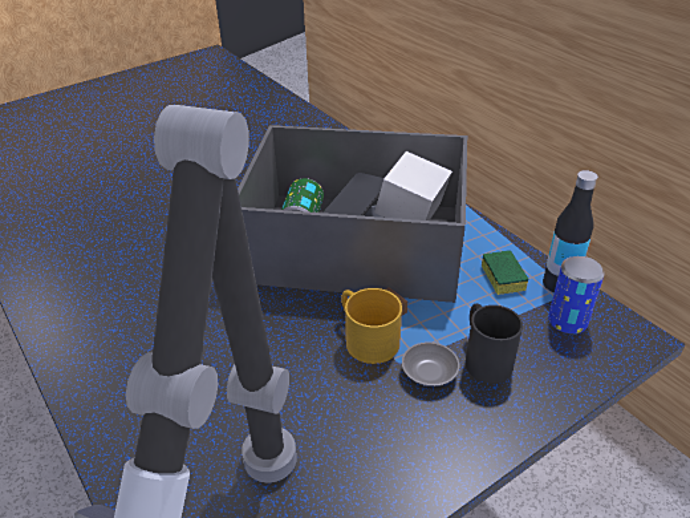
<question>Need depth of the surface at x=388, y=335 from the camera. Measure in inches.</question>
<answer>40.5 in.</answer>
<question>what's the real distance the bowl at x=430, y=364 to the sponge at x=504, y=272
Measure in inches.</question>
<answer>9.8 in.</answer>
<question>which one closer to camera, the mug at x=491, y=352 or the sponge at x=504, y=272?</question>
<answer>The mug.</answer>
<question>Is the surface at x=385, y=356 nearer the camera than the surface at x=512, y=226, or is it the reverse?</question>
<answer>The surface at x=385, y=356.</answer>
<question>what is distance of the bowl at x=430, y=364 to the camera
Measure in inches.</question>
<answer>41.5 in.</answer>
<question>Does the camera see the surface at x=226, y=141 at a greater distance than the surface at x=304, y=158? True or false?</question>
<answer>False.</answer>
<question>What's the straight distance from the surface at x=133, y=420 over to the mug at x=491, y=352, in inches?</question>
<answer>21.8 in.</answer>
